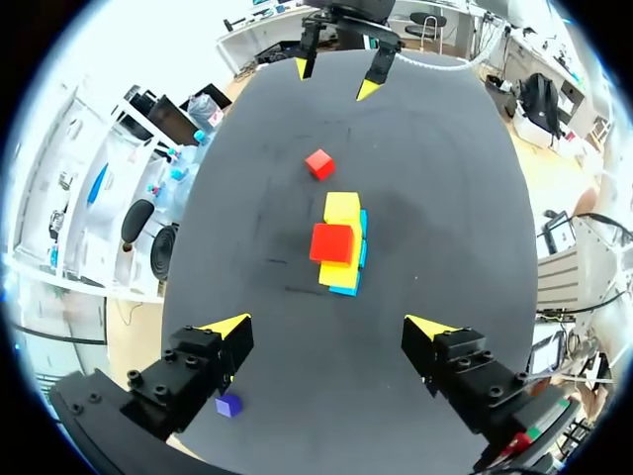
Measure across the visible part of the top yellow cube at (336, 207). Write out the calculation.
Real size ~ 3.5 cm
Endpoints: (324, 207), (360, 207)
Size in pixels = 360 - 324 = 36 px
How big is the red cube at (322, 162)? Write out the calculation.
Real size ~ 3.6 cm
Endpoints: (310, 172), (329, 157)
Size in pixels = sqrt((329 - 310)**2 + (172 - 157)**2) = 24 px
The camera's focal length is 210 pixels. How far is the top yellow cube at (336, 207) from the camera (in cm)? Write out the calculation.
Distance from the camera = focal length * real size / size in pixels = 210 * 3.5 / 36 = 20.4 cm
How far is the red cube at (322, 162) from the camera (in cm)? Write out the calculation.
Distance from the camera = focal length * real size / size in pixels = 210 * 3.6 / 24 = 31.5 cm
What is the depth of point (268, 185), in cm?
33.9
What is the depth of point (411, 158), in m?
0.294
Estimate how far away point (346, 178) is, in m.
0.309
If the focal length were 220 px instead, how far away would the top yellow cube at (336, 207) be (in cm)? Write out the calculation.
Distance from the camera = focal length * real size / size in pixels = 220 * 3.5 / 36 = 21.4 cm
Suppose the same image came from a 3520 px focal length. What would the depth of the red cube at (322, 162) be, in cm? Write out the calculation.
Distance from the camera = focal length * real size / size in pixels = 3520 * 3.6 / 24 = 528.0 cm
